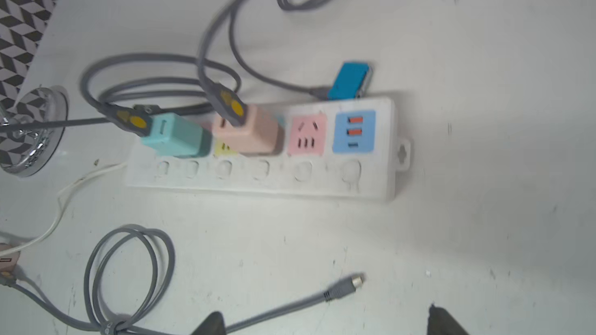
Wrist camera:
<question>State the distance between the gripper fingertips and the white power strip located at (x=262, y=185). (in cm) Digits only.</question>
<answer>16.2</answer>
